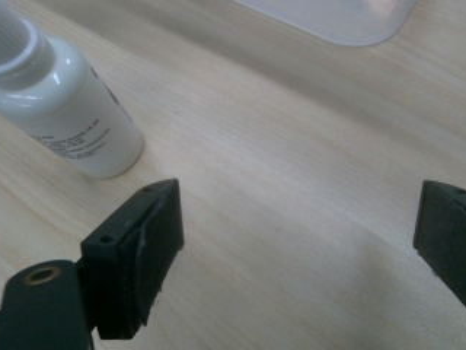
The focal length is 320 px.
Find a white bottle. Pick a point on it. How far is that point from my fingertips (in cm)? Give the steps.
Where the fingertips would meet: pixel (293, 193), depth ≈ 11.2 cm
White bottle: pixel (70, 102), depth ≈ 9.7 cm
Ahead = object depth - fingertip depth = 9.7 - 11.2 = -1.5 cm
Right of the fingertips ≈ -7.0 cm
Down from the fingertips ≈ -2.9 cm
Straight-line distance = sqrt(ahead^2 + right^2 + down^2) = sqrt((-1.5)^2 + (-7.0)^2 + (-2.9)^2) = 7.7 cm
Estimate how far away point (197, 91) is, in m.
0.151
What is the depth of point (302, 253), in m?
0.121
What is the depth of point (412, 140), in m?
0.140
